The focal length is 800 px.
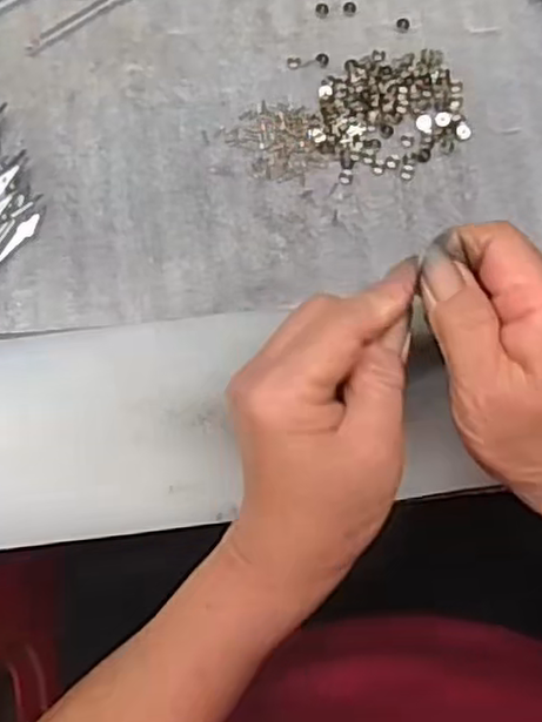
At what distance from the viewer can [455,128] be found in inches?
15.36

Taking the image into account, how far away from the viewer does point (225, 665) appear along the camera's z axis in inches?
11.24

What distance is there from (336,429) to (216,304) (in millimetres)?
120

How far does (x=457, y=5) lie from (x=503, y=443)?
0.242 meters

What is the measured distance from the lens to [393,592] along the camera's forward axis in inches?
20.85

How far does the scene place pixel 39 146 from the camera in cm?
38.5

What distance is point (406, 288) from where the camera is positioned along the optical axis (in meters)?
0.284

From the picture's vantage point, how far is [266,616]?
284 millimetres

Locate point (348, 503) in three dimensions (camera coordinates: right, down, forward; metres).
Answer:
(0.026, 0.047, 0.276)

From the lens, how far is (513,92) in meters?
0.392

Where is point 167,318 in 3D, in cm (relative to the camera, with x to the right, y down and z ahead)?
(-4.9, -2.1, 37.3)

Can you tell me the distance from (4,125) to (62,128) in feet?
0.094

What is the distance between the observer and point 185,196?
0.386 metres

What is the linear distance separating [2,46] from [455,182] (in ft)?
0.783

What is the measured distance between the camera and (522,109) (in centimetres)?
39.0

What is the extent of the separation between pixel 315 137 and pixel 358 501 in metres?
0.192

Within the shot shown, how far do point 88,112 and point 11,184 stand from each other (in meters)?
0.054

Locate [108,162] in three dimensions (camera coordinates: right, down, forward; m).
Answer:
(-0.080, -0.099, 0.386)
